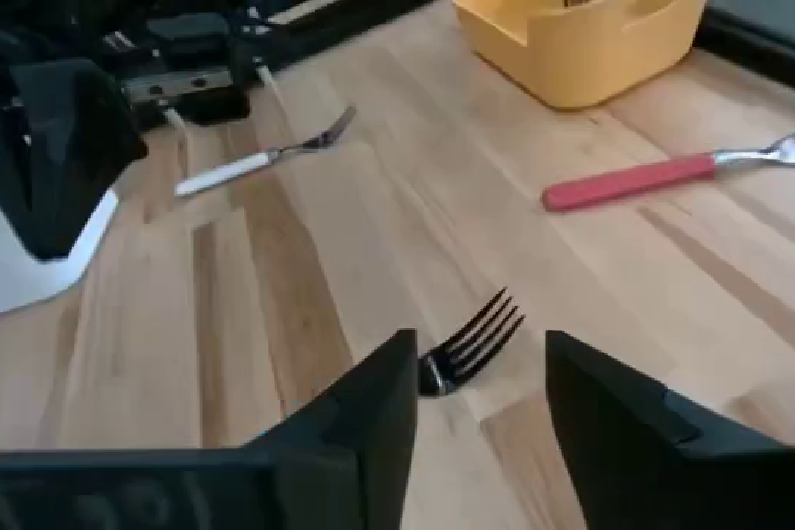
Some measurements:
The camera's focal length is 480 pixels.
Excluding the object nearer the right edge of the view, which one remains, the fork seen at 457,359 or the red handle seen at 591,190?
the fork
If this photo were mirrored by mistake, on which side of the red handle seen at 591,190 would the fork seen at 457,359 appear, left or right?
right
